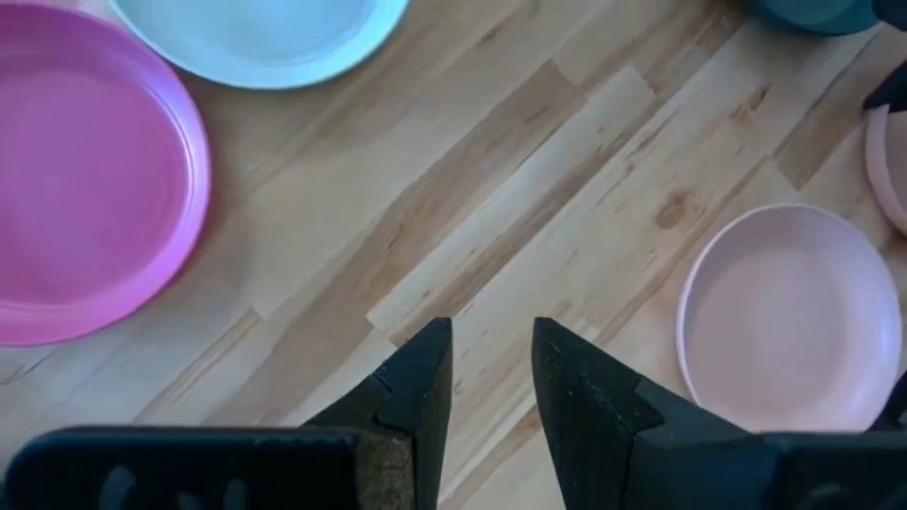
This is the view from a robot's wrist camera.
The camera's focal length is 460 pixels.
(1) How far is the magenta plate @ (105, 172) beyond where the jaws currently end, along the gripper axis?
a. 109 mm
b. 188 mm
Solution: b
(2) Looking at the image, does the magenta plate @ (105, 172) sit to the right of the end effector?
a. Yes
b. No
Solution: b
